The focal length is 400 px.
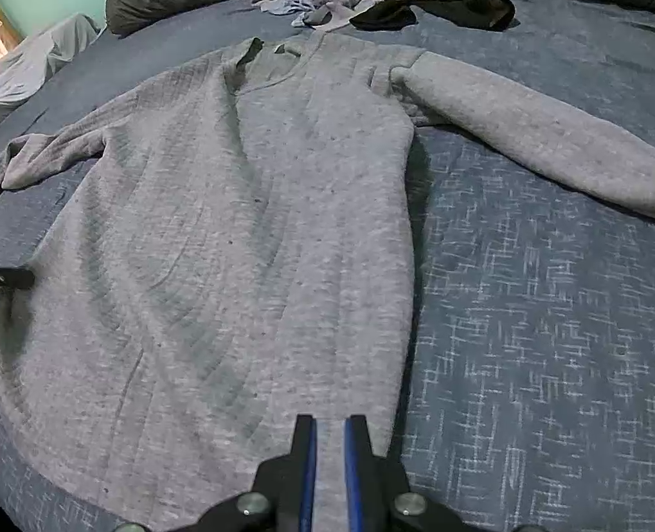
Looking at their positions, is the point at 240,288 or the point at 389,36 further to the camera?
the point at 389,36

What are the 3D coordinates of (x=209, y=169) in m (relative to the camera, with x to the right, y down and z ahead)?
(-0.115, -0.098, 0.372)

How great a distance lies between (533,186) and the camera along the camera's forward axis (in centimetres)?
29.8

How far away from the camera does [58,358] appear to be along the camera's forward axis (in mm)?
271

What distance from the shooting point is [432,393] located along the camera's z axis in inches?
7.98

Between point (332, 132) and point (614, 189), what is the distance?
0.26 meters

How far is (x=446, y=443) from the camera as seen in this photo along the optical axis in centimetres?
18.2

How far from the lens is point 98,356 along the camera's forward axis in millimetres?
262

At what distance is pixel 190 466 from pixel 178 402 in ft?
0.14

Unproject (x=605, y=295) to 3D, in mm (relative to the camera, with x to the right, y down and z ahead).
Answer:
(185, 12, 216)

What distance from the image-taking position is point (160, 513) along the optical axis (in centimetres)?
18.5

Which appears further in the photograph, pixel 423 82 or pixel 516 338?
pixel 423 82

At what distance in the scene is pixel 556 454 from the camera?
0.530 ft

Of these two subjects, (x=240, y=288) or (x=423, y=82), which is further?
(x=423, y=82)

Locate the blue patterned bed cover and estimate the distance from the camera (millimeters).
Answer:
(587, 349), 196 millimeters

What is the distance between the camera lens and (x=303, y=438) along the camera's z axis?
0.338 ft

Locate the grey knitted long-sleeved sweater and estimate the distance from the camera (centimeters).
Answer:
(227, 246), 30.2 centimeters

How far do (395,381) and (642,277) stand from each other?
19.7cm

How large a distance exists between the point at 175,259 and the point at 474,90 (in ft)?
1.03
